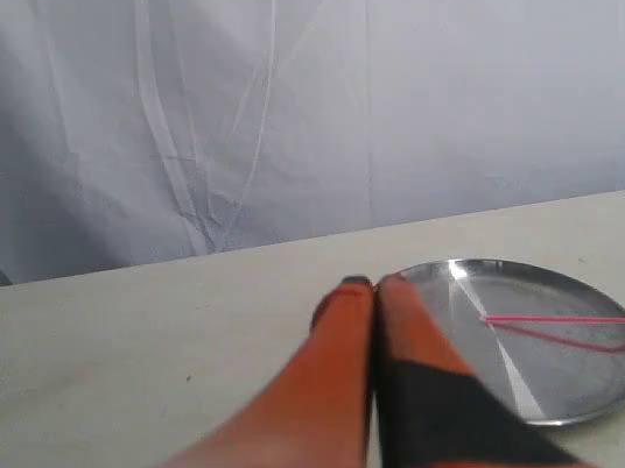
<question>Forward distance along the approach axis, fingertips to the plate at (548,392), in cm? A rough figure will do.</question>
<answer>About 27cm</answer>
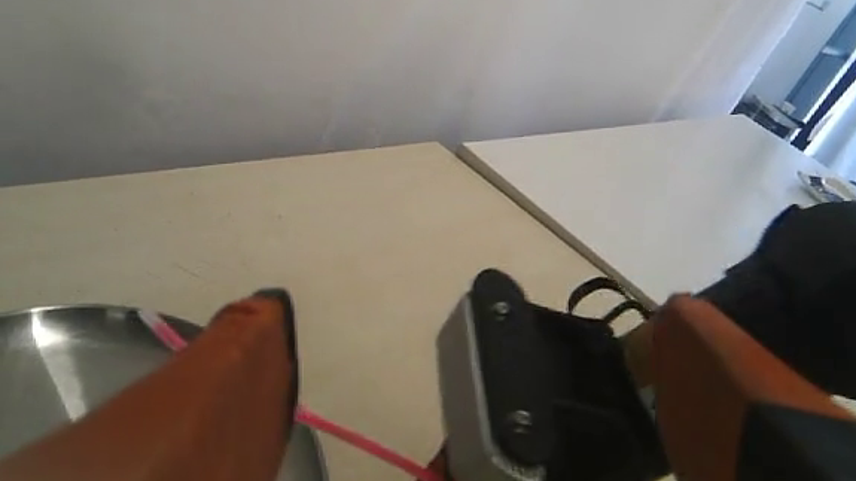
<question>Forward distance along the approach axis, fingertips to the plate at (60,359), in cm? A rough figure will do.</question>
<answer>About 29cm</answer>
